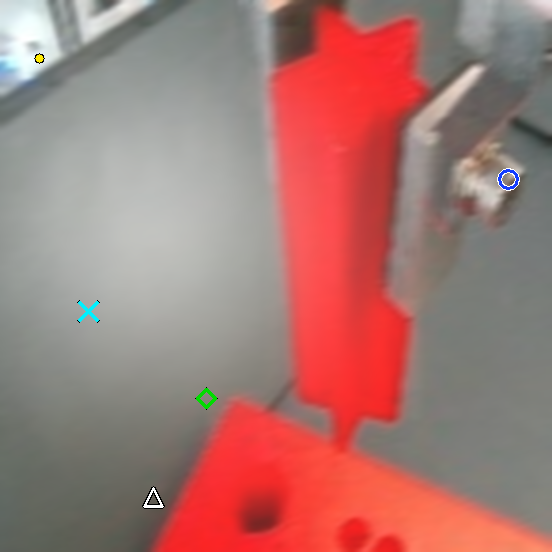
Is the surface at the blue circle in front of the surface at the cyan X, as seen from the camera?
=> yes
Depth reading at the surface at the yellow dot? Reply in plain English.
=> About 55.5 cm.
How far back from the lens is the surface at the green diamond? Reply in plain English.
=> The depth is 39.9 cm.
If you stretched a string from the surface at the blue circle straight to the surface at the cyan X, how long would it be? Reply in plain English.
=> Roughly 30.2 cm in a straight line.
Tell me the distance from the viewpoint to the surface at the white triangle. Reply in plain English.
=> Its depth is about 37.3 cm.
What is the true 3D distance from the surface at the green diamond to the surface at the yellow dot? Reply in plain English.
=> About 30.7 cm.
